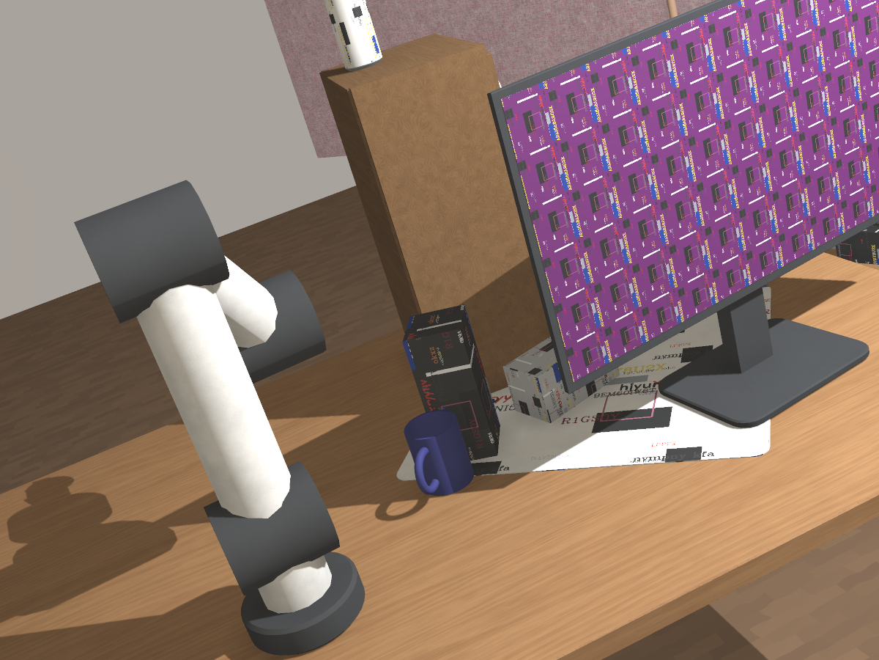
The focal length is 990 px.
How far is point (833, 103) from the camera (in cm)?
118.6
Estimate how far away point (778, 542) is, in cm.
95.8
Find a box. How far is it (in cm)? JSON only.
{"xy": [453, 375], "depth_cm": 119.7}
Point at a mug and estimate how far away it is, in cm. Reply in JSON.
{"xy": [439, 453], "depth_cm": 116.9}
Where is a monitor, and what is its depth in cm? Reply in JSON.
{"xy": [699, 191], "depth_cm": 111.8}
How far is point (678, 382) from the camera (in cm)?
125.8
